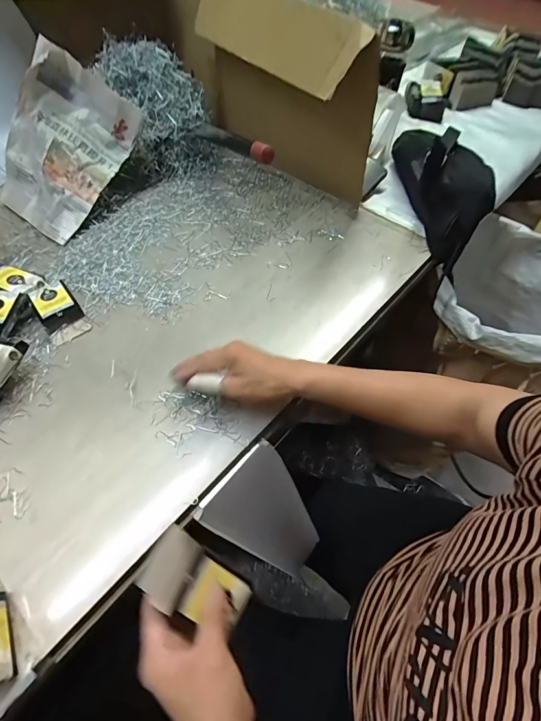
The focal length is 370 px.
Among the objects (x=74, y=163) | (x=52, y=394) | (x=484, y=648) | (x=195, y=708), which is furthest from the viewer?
(x=74, y=163)

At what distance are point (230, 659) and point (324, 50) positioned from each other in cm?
67.9

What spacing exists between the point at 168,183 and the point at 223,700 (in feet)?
2.548

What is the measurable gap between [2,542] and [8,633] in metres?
0.088

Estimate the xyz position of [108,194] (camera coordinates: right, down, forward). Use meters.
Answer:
(-0.301, -0.309, 0.710)

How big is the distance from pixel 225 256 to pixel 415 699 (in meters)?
0.579

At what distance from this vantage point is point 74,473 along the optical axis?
16.52 inches

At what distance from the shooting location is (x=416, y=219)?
2.179 feet

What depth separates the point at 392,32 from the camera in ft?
2.534

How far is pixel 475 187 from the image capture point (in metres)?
0.636

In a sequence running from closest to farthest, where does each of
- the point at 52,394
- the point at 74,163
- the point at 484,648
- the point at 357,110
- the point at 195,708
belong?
the point at 484,648 → the point at 195,708 → the point at 52,394 → the point at 357,110 → the point at 74,163

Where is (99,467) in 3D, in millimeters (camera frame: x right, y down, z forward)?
(-195, 122, 423)

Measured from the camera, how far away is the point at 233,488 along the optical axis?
428 millimetres

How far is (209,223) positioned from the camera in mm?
671

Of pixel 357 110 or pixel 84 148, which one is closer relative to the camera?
pixel 357 110

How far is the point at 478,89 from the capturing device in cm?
99.0

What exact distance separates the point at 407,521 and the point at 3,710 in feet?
1.662

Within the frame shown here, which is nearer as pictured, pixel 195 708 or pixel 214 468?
pixel 195 708

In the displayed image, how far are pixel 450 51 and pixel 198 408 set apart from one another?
1.743 metres

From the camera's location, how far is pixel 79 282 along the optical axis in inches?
22.96

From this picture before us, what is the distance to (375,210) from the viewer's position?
697 millimetres

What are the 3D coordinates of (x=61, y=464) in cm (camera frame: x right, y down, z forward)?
(-23.8, 11.9, 42.5)

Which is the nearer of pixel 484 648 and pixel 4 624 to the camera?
pixel 484 648
